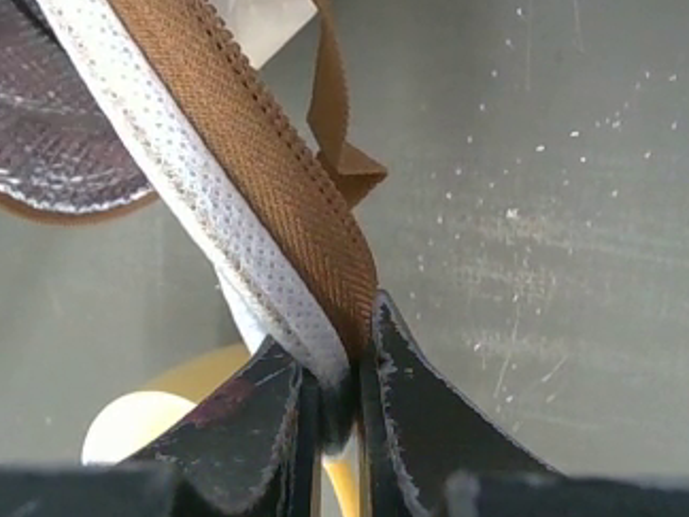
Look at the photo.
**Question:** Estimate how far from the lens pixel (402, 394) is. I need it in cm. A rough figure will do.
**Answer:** 10 cm

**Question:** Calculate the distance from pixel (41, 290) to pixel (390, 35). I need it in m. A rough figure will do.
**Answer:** 0.24 m

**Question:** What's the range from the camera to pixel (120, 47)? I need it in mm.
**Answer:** 86 mm

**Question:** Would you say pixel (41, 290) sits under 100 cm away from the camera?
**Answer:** yes

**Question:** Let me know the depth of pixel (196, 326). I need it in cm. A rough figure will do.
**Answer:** 44 cm

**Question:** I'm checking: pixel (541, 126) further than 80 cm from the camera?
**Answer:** no

